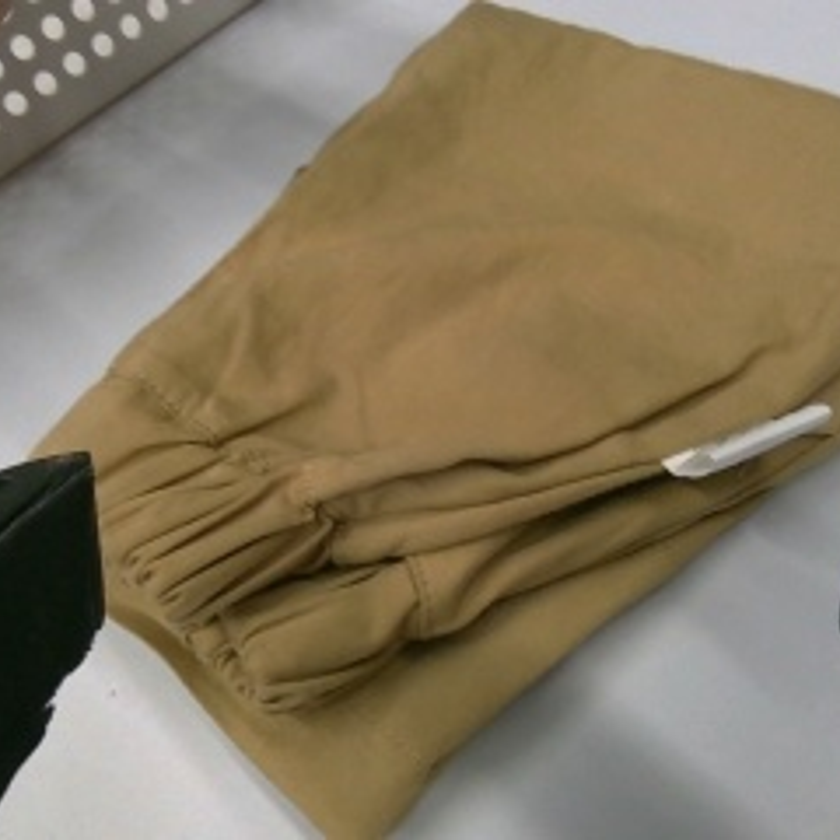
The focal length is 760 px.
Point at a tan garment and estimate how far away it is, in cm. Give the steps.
Pixel: (614, 250)
Edge pixels: (185, 678), (797, 88)
Size in pixels = √((797 − 185)² + (678 − 88)²) = 850 px
Actual size ≈ 21.2 cm
Distance = focal length × actual size ÷ size in pixels = 760 × 21.2 ÷ 850 = 19.0 cm
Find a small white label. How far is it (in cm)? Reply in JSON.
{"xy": [719, 456], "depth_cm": 13.5}
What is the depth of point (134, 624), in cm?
17.2
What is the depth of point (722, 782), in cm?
13.6
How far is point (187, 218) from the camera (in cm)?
27.6
